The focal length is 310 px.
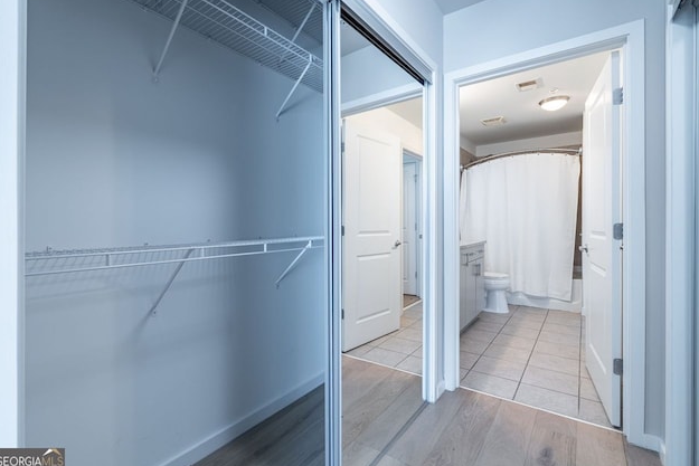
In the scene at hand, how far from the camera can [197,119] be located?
1.46 m

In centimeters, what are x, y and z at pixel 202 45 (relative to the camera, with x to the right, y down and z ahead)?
(-68, -88, 147)

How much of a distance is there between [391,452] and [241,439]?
756mm

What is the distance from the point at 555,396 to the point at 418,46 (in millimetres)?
2285

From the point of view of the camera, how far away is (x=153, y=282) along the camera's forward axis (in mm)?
1306

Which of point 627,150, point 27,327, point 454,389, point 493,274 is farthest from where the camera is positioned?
point 493,274

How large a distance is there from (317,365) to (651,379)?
1687 mm

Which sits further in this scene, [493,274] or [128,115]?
[493,274]

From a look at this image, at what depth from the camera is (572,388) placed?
6.83 feet

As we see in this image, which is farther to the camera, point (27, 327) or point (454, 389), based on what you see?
point (454, 389)

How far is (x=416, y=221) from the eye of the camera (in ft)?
12.8

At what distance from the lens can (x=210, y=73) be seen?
150 centimetres

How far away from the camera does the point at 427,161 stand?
1980 mm

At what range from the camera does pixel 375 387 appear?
83.1 inches

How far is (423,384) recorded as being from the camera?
2.01 meters

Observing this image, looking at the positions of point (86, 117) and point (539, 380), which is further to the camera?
point (539, 380)

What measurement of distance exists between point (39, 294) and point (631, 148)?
8.22 feet

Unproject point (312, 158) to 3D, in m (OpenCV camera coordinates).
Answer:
(-0.23, -0.46, 1.93)

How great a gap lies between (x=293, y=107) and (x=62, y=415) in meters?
1.71

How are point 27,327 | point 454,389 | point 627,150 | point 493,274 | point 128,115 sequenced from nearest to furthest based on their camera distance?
point 27,327 < point 128,115 < point 627,150 < point 454,389 < point 493,274

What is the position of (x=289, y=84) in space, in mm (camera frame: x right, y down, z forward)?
(-356, -880, 1865)

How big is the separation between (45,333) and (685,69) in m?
2.55

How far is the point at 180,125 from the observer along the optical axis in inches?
55.1
